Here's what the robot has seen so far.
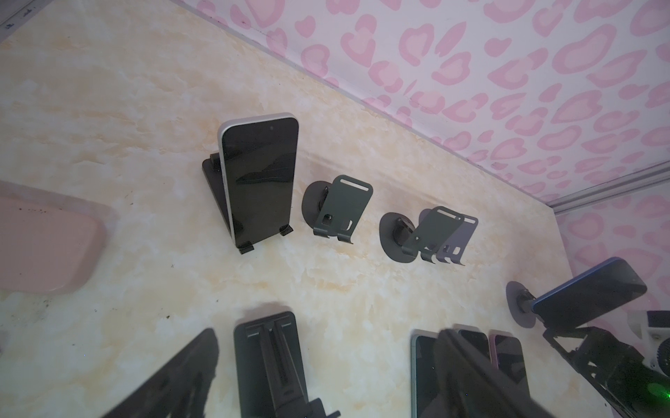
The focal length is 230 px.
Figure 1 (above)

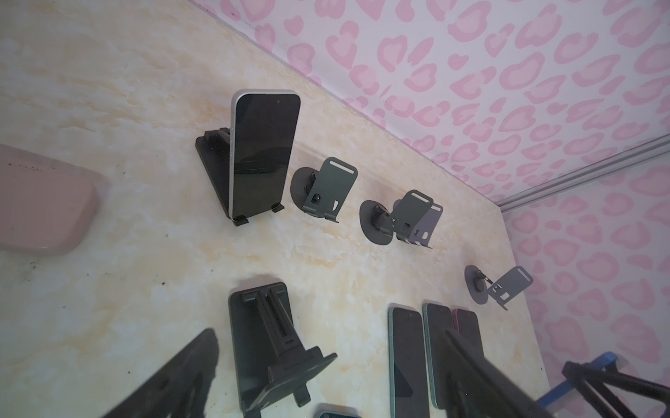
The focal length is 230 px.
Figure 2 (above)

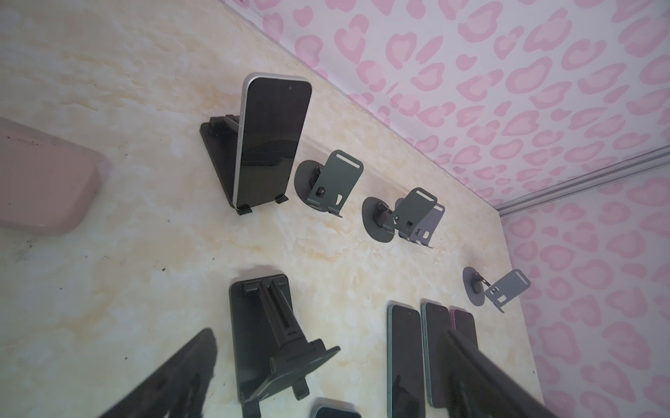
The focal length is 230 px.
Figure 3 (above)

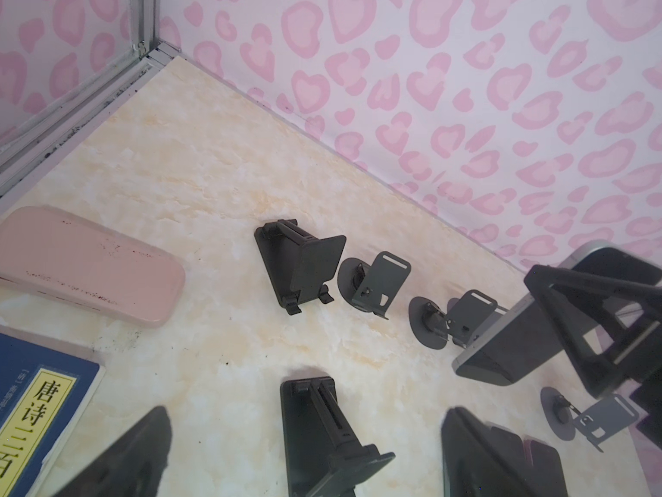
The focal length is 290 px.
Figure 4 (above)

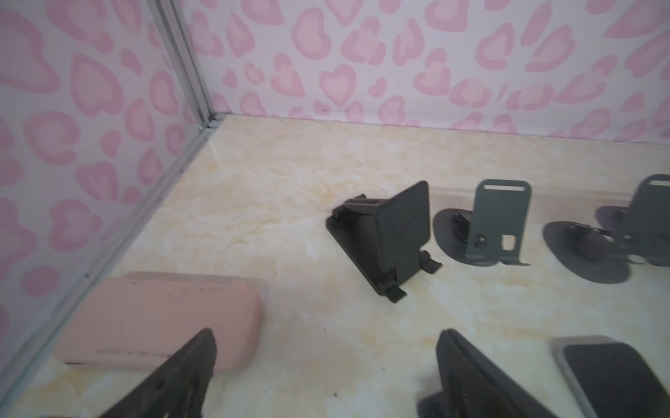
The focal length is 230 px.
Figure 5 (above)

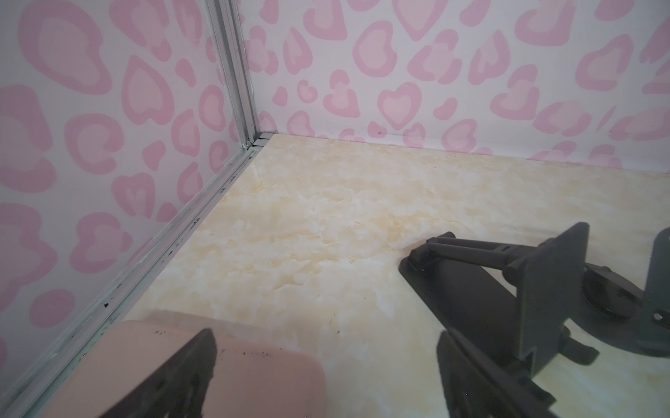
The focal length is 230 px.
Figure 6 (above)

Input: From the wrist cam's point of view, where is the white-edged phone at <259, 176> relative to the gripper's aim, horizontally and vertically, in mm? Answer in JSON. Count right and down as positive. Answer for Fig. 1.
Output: {"right_mm": -61, "down_mm": -13}
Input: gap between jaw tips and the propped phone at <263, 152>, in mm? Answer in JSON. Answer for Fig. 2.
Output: {"value_mm": 198}
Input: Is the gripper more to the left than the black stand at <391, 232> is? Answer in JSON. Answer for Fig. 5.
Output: {"value": true}
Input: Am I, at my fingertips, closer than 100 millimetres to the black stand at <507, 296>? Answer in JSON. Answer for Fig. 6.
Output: {"value": false}
